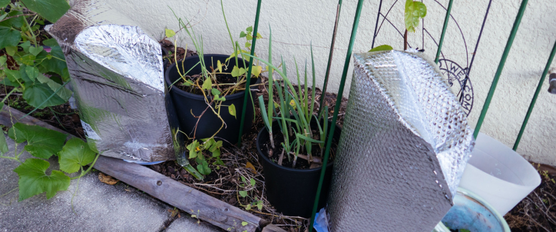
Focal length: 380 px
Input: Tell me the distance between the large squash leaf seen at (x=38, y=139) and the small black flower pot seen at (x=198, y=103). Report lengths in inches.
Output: Roughly 19.8 inches
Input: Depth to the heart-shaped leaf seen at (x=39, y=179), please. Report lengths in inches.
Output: Roughly 41.1 inches
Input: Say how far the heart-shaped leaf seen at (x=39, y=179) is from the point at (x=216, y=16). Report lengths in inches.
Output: Roughly 31.6 inches
